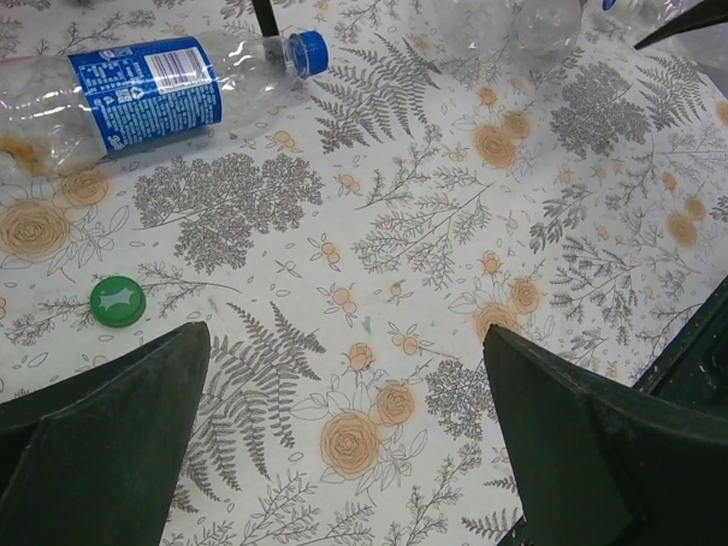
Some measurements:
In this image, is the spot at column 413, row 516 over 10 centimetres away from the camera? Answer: yes
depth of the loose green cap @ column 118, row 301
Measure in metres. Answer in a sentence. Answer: The depth of the loose green cap @ column 118, row 301 is 0.271 metres.
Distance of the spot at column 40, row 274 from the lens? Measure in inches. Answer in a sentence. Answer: Measured from the camera, the spot at column 40, row 274 is 10.8 inches away.
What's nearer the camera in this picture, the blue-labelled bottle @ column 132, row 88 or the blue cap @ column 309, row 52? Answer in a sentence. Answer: Out of the blue-labelled bottle @ column 132, row 88 and the blue cap @ column 309, row 52, closest to the camera is the blue-labelled bottle.
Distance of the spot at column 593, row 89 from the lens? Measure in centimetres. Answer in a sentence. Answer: Seen from the camera, the spot at column 593, row 89 lies at a depth of 51.1 centimetres.
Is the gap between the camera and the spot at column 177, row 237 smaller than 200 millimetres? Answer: no
